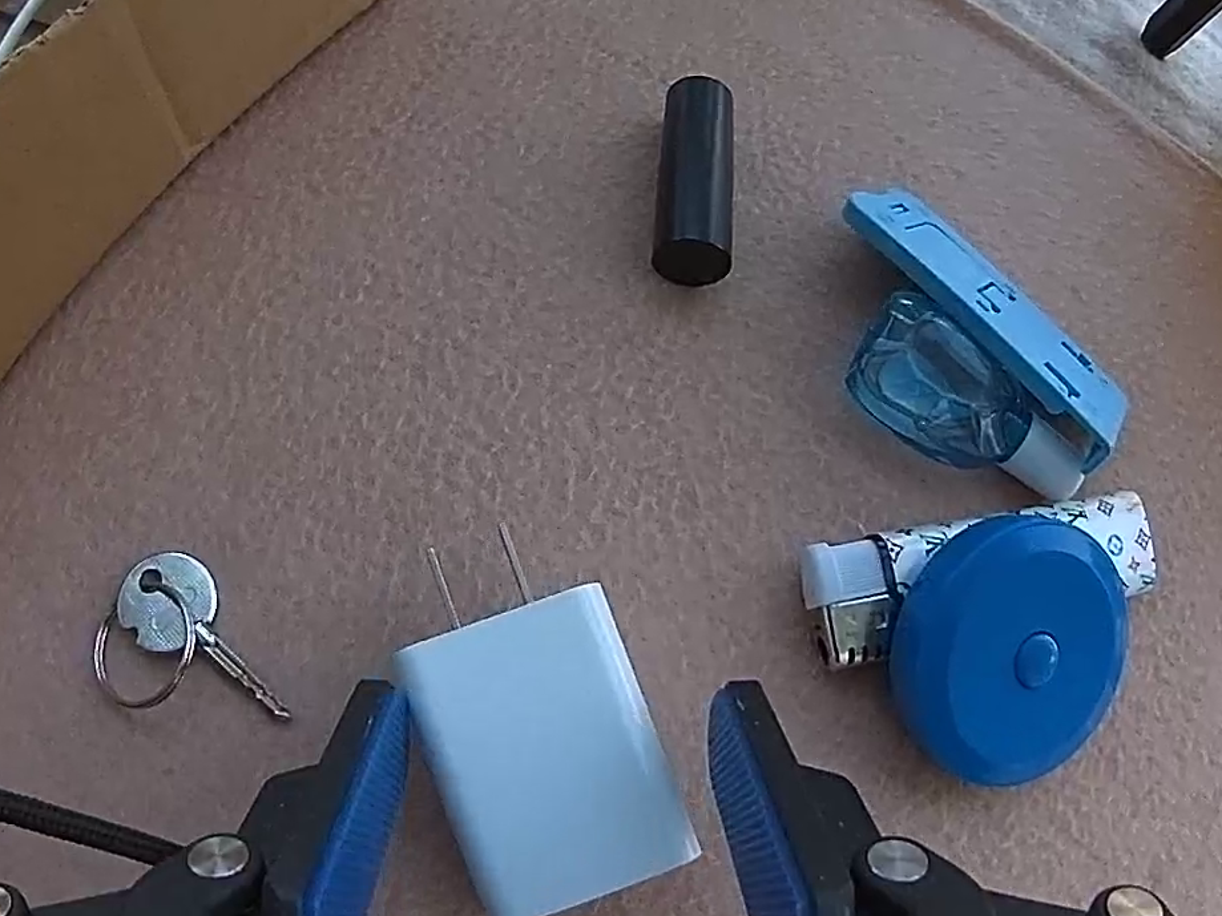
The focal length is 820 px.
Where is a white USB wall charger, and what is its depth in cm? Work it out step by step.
Pixel: (533, 721)
Edge pixels: (426, 756), (635, 677)
Span in pixels = √((635 − 426)² + (756 − 677)²) = 223 px
Actual span ≈ 3.3 cm
Distance from the camera = focal length × actual span / span in pixels = 820 × 3.3 / 223 = 12.1 cm
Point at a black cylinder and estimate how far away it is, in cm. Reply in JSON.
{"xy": [696, 181], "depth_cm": 16.4}
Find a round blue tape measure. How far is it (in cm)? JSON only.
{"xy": [1013, 625], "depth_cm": 12.5}
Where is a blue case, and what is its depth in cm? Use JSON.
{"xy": [910, 235], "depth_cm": 15.9}
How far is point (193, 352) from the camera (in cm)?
16.5
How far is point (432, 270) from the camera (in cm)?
17.2
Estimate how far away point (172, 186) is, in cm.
18.0
